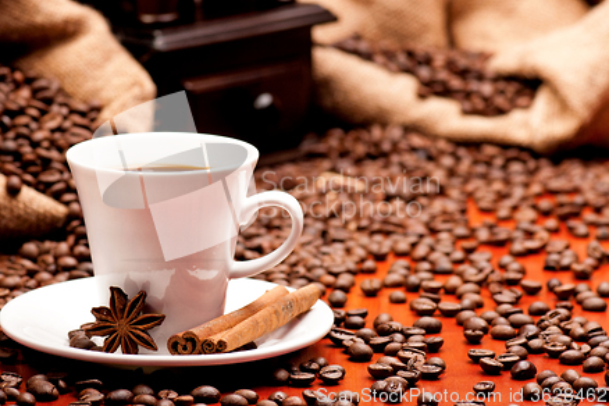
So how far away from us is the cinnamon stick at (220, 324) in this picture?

50.0 centimetres

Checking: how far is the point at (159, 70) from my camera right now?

78.9 centimetres

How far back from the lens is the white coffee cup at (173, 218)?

48.7 centimetres

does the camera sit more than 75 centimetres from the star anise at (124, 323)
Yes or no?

no

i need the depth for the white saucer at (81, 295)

54.2 centimetres

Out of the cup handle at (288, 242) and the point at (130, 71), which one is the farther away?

the point at (130, 71)

